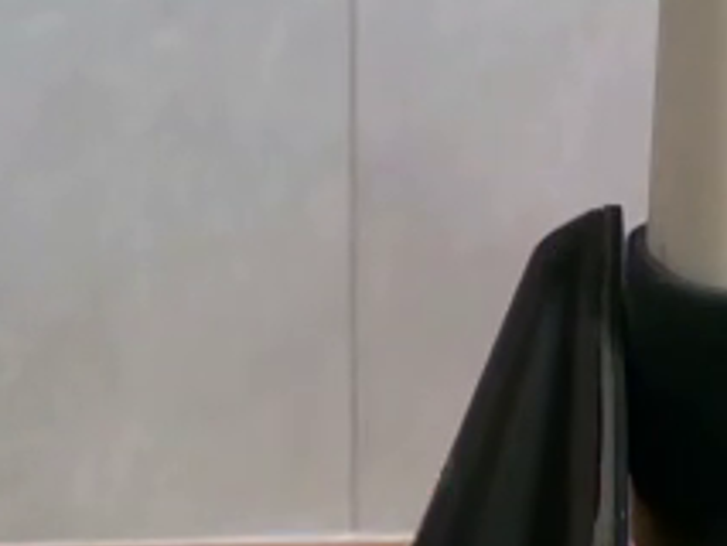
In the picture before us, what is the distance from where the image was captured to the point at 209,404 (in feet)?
2.170

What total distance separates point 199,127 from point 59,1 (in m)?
0.081

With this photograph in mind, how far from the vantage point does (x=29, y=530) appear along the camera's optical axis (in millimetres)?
711

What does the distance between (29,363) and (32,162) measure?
0.119 meters

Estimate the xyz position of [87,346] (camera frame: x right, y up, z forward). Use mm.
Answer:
(-141, -40, 642)

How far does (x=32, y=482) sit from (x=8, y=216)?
0.173 m

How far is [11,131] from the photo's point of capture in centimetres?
58.0

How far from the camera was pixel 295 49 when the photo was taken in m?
0.555

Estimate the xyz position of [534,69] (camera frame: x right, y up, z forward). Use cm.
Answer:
(8.4, 9.9, 54.1)

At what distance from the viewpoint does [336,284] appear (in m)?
0.620

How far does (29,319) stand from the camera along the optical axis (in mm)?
634

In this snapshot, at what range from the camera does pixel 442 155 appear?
1.879ft

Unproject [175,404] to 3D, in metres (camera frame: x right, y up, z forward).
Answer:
(-0.100, -0.074, 0.662)

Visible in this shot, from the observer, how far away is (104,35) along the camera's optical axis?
1.823ft

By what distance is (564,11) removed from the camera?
0.523 meters

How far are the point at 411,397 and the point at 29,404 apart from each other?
20.6cm

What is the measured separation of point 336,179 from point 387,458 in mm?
188

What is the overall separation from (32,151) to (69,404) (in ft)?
0.496
